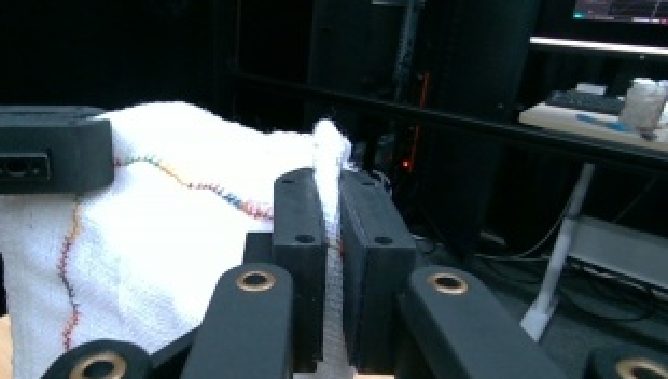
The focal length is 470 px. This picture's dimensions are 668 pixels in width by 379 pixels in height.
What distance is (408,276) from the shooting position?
81mm

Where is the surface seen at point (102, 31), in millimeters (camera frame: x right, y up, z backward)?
(-613, 420, -1182)

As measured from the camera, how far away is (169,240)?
0.138m

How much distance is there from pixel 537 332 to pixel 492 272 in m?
0.410

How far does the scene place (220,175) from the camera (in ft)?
0.453

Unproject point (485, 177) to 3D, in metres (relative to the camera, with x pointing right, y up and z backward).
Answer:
(0.487, 0.038, -1.577)

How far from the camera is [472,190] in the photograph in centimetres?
166.5

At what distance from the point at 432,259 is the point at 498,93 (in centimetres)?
75.5

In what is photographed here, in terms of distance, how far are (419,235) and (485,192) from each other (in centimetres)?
64.8

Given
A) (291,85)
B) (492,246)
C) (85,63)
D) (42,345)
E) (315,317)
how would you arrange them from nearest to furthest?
(315,317)
(42,345)
(85,63)
(291,85)
(492,246)

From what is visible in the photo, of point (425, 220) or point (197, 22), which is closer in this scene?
point (197, 22)

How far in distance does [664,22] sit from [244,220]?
60.40 inches

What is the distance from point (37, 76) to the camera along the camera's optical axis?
108.6 cm

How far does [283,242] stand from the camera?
0.261ft

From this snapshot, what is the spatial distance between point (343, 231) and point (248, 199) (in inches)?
1.70

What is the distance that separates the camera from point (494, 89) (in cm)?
155.9

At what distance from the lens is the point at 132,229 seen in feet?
0.446

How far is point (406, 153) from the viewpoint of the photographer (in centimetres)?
215.8

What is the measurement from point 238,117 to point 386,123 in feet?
2.260

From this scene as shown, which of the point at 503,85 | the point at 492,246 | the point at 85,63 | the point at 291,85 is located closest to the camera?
the point at 85,63

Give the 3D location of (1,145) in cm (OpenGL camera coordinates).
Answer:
(-10.1, 1.4, -13.3)

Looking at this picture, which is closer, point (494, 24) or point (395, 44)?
point (494, 24)

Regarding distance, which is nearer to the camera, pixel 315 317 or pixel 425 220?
pixel 315 317
